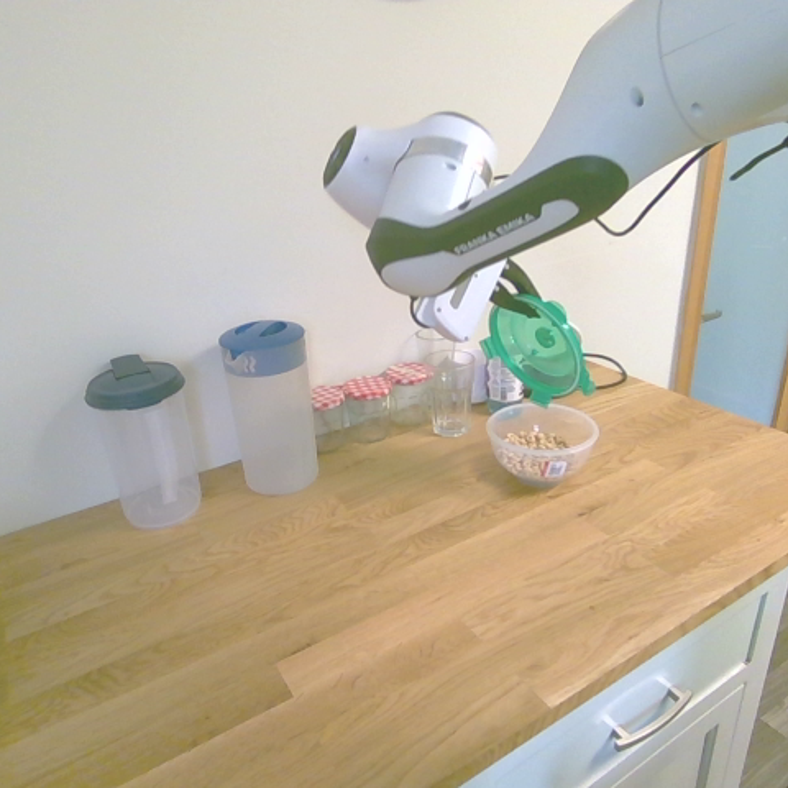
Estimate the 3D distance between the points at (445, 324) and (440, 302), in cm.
2.7
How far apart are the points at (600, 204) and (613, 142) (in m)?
0.045
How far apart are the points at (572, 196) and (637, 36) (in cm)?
10.4
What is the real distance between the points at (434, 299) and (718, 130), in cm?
36.4
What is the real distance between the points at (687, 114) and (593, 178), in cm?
6.7
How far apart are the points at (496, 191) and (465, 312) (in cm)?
28.1
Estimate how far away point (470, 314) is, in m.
0.786
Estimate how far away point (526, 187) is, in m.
0.481
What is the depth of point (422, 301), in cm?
76.3
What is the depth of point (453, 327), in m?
0.777
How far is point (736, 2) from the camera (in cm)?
37.5
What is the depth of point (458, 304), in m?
0.774
